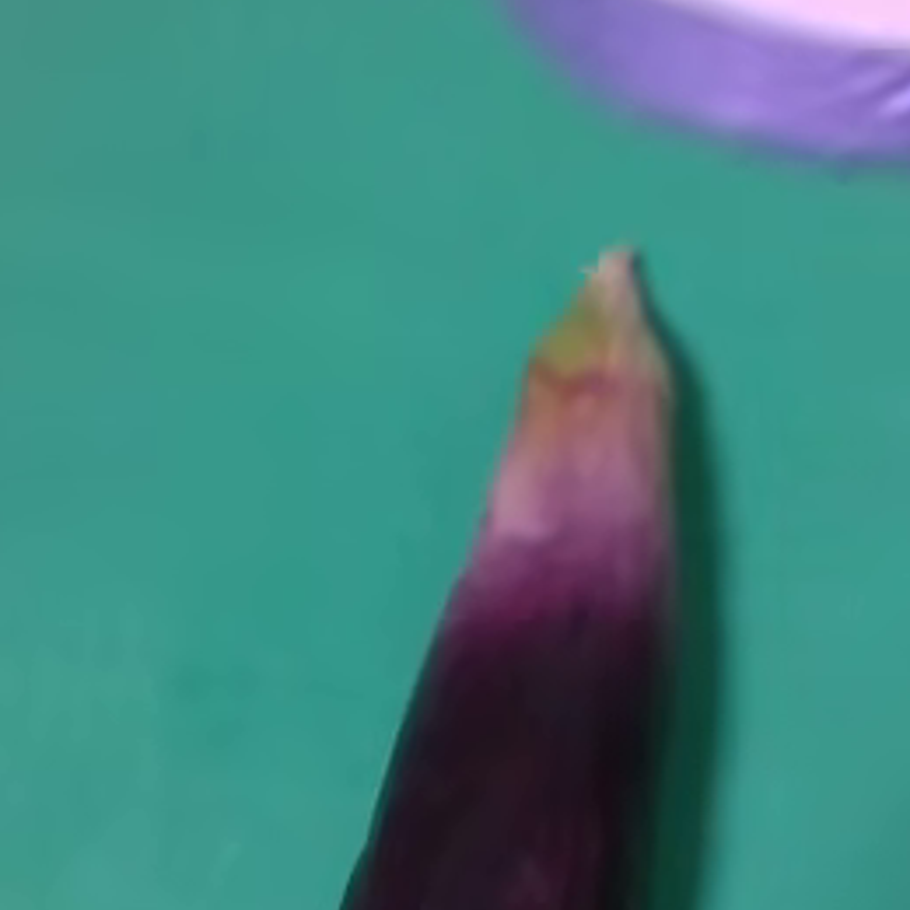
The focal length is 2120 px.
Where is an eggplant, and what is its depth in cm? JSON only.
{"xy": [495, 904], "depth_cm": 30.6}
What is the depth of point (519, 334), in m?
0.396
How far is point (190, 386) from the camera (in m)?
0.399
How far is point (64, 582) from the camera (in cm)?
38.4
